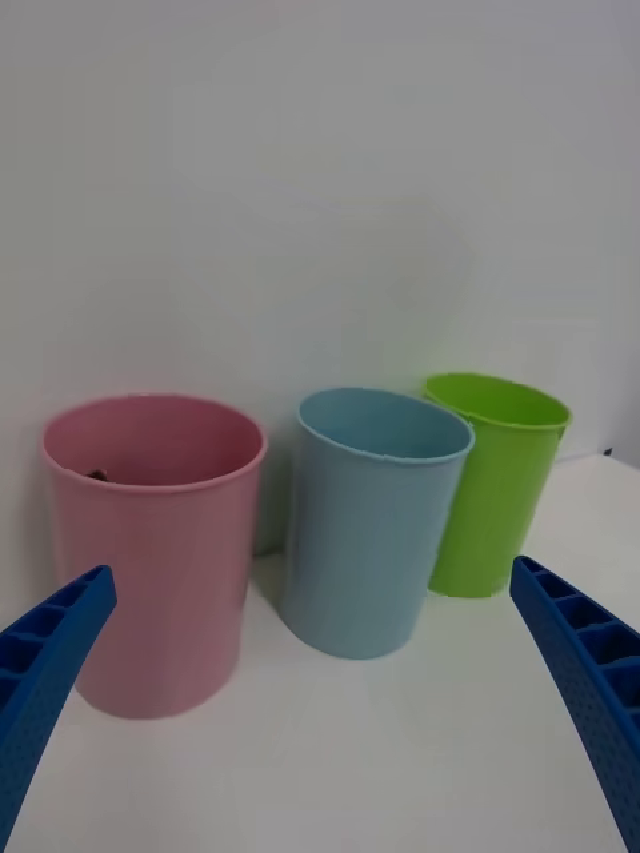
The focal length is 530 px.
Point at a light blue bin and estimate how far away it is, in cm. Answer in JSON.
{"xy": [372, 496], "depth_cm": 42.5}
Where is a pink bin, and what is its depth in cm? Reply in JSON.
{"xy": [176, 516], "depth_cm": 34.3}
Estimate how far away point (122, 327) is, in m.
0.437
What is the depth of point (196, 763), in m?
0.395
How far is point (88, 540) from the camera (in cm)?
34.8
